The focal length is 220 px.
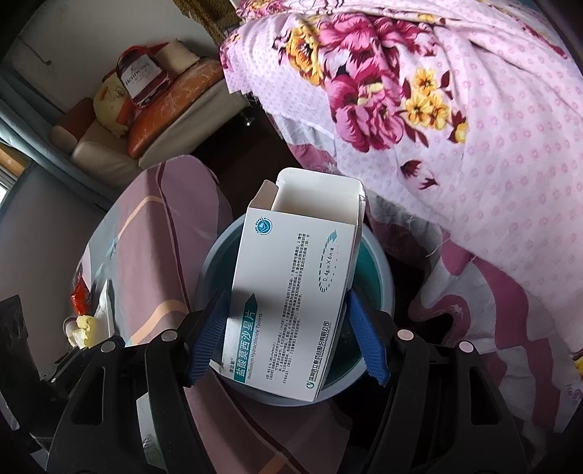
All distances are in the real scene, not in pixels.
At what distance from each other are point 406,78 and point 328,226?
0.492 ft

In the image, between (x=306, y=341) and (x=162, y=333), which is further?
(x=306, y=341)

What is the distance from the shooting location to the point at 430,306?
269mm

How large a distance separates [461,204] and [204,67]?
1227mm

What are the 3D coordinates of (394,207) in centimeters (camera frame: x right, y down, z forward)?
(16.3, -4.3, 31.5)

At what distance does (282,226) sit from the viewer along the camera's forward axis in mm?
116

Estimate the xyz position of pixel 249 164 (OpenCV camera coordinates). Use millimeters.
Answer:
(-192, -345, 1049)

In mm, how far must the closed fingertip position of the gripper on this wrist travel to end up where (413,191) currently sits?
152

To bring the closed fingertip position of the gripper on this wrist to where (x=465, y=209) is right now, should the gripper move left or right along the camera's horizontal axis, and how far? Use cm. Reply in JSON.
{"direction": "right", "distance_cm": 12.7}

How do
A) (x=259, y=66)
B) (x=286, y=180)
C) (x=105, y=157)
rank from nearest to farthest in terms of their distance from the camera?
(x=286, y=180), (x=259, y=66), (x=105, y=157)

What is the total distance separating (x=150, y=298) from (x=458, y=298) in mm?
452

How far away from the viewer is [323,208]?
4.96 inches

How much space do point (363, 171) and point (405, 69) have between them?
14.8 centimetres

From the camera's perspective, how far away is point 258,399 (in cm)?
18.5

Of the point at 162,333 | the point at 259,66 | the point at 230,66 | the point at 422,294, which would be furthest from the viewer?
the point at 230,66

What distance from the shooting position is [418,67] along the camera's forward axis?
0.399ft

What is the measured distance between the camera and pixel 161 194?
363mm

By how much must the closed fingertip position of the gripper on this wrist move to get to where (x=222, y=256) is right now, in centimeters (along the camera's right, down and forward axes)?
(-8.9, -0.9, 16.1)

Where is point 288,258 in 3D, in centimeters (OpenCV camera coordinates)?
(0.0, 1.2, 11.3)

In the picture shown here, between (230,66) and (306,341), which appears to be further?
(230,66)

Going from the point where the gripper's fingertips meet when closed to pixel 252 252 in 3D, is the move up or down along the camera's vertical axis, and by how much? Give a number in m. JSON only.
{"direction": "up", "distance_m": 0.028}

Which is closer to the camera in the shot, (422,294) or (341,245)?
(341,245)

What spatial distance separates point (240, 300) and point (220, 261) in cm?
18.6

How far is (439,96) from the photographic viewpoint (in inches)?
4.56

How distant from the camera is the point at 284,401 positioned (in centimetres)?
17.5

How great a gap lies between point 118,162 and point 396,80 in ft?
3.879

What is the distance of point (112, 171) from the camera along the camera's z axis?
0.830m
